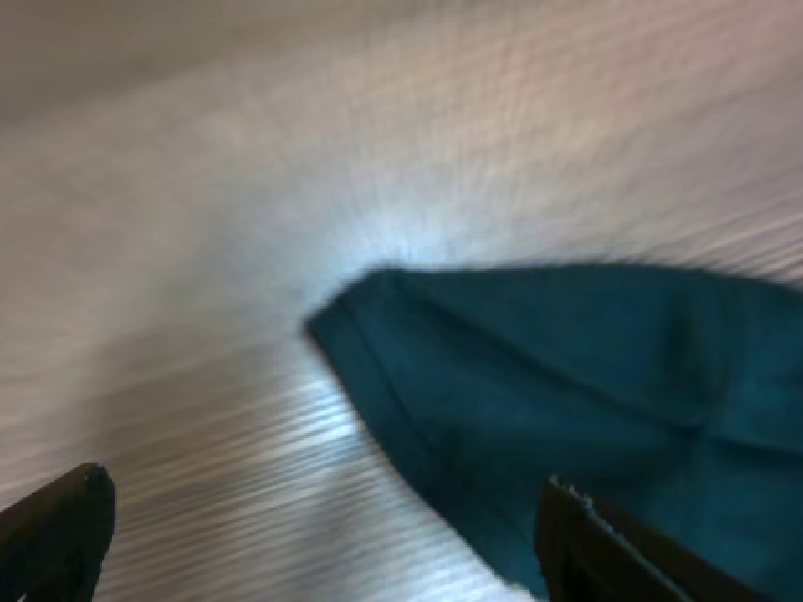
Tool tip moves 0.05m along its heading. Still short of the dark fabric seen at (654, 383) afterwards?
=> yep
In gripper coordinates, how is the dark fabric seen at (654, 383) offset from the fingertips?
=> 0.131m right, 0.052m down and 0.109m forward
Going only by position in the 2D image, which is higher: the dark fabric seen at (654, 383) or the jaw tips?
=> the dark fabric seen at (654, 383)
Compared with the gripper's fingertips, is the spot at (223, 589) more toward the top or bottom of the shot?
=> bottom
